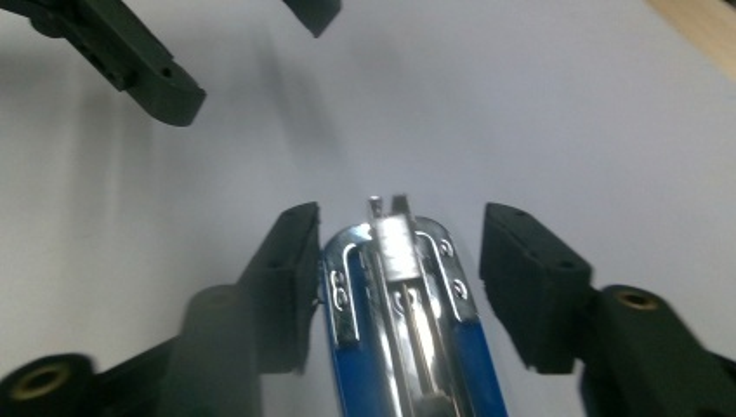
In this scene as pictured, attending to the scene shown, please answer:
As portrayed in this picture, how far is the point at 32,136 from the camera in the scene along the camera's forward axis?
0.210 meters

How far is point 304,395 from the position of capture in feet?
0.448

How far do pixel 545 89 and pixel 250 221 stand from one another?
186 mm

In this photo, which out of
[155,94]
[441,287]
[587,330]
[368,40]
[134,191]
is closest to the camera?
[587,330]

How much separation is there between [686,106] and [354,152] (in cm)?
19.3

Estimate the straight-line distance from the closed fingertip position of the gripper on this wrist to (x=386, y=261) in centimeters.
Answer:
2.2

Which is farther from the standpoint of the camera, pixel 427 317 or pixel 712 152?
pixel 712 152

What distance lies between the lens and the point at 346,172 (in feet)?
0.631

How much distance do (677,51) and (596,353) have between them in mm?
271

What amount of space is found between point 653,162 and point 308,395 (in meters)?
0.201

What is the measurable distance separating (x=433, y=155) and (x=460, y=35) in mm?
111

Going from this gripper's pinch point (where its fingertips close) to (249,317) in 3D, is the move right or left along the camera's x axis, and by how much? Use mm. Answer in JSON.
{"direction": "left", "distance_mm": 29}

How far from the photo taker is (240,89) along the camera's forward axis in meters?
0.229

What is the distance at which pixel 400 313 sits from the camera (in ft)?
0.408

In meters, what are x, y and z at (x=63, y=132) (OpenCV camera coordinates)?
(-0.172, -0.042, 0.211)

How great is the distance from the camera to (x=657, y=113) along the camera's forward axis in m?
0.213

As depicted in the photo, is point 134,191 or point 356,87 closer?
point 134,191

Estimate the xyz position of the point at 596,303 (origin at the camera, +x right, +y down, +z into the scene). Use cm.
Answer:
(4.2, 1.7, 6.8)

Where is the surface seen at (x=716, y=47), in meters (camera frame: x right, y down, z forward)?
(0.254, -0.117, 0.274)

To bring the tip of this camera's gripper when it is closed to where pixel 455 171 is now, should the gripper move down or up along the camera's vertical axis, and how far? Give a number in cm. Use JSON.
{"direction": "up", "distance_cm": 2.5}

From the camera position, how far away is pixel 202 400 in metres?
0.048

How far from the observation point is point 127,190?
0.188 meters

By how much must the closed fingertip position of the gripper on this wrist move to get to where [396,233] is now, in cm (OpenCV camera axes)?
(0.2, 0.3, 2.2)

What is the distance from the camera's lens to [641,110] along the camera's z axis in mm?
215

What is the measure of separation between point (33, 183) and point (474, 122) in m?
0.234

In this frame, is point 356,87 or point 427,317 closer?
point 427,317

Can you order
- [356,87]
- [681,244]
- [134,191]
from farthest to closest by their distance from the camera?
1. [356,87]
2. [134,191]
3. [681,244]
